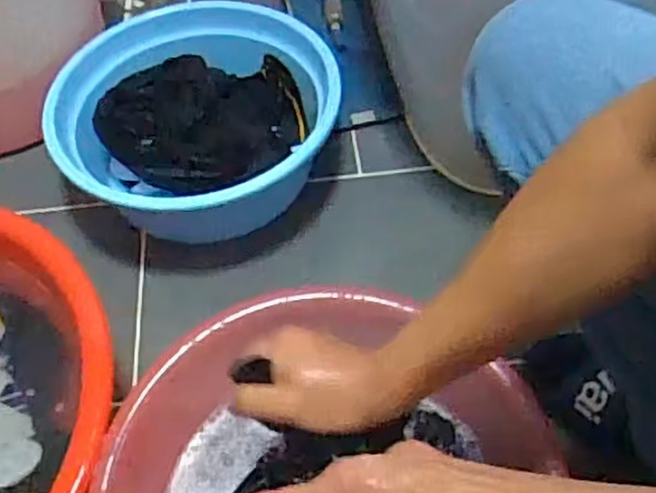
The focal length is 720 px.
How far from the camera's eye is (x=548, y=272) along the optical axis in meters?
0.427

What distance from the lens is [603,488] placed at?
16.72 inches

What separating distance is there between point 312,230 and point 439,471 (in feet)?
1.757

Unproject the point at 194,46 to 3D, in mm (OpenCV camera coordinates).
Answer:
(-196, -294, 1054)

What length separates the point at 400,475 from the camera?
18.44 inches

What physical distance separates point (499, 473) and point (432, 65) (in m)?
0.675

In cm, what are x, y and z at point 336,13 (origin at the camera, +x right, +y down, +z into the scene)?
(1.3, -36.7, 113.2)

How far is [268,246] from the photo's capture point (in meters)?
0.948

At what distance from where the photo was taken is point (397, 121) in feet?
3.519

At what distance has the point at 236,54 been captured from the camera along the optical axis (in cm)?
105.1

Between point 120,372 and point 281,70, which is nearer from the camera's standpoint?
point 120,372

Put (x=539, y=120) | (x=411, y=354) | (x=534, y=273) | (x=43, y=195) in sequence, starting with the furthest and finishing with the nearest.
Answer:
(x=43, y=195) > (x=539, y=120) > (x=411, y=354) > (x=534, y=273)

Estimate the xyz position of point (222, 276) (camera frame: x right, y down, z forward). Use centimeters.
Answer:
(-13.7, 3.9, 92.6)

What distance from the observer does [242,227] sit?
37.48 inches

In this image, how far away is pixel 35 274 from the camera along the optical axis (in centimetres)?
77.2

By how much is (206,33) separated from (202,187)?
0.824 feet

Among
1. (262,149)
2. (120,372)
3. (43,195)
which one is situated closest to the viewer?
(120,372)

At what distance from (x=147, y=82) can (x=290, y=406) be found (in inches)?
23.62

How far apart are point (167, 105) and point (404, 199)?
1.130ft

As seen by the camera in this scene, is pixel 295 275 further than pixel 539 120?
Yes

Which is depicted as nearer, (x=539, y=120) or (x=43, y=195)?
(x=539, y=120)

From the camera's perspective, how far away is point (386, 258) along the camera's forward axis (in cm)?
95.7

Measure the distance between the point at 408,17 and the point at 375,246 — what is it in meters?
0.300
